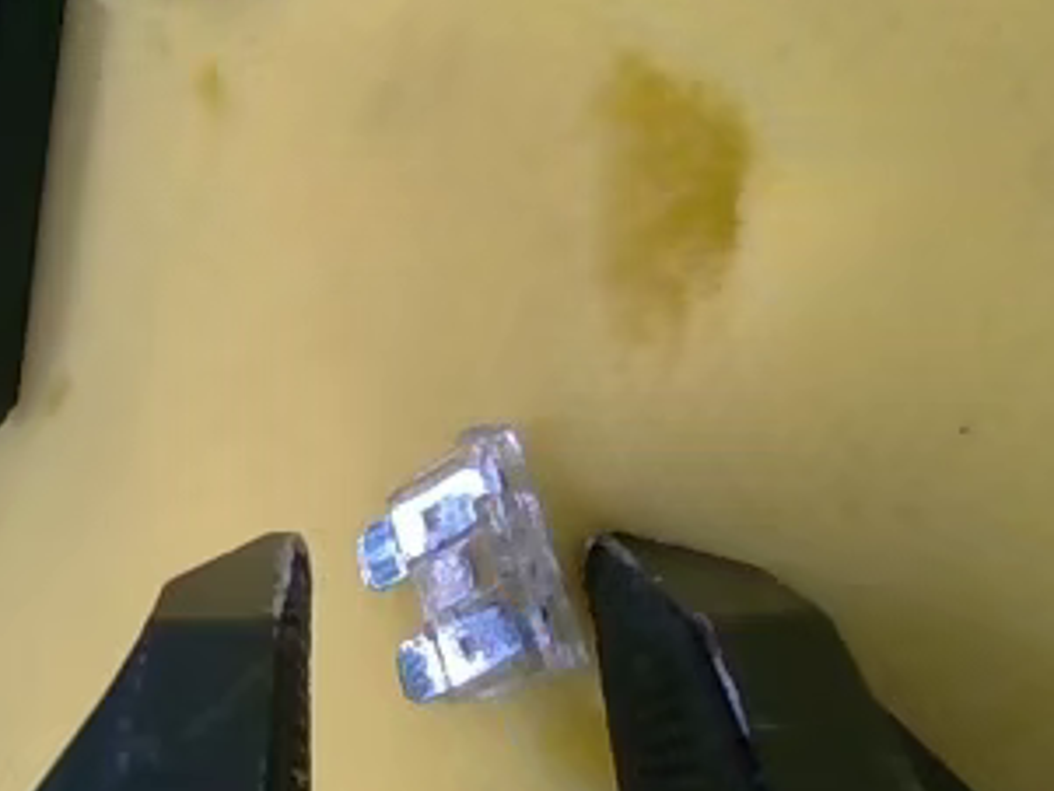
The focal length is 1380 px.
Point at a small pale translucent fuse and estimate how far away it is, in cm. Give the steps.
Pixel: (463, 540)
Opposite edges: (428, 470), (502, 692)
Size in pixels = sqrt((502 - 428)^2 + (692 - 470)^2) = 234 px
True size: about 1.8 cm
Distance = focal length * true size / size in pixels = 1380 * 1.8 / 234 = 10.6 cm
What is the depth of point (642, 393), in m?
0.097
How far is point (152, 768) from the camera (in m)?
0.069
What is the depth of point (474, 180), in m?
0.108
